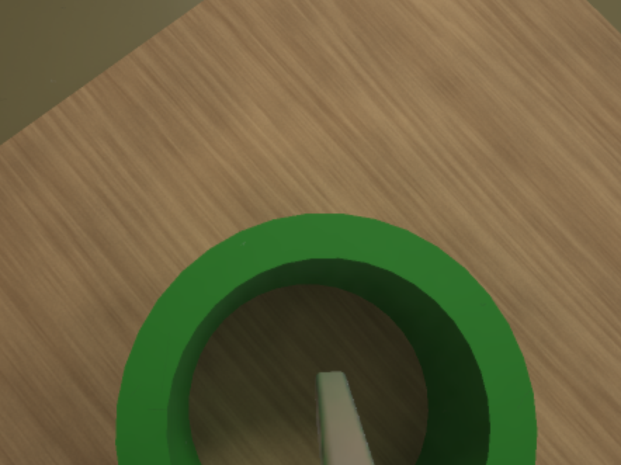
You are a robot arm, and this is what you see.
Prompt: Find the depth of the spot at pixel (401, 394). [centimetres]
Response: It's about 18.2 centimetres away.

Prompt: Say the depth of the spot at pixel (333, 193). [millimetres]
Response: About 195 millimetres.

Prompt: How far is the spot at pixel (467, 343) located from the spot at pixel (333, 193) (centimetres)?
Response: That's roughly 7.5 centimetres.

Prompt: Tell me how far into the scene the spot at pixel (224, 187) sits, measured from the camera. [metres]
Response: It's 0.191 metres away.

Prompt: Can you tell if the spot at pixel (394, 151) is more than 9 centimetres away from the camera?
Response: Yes

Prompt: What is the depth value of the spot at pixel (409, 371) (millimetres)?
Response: Its depth is about 184 millimetres.

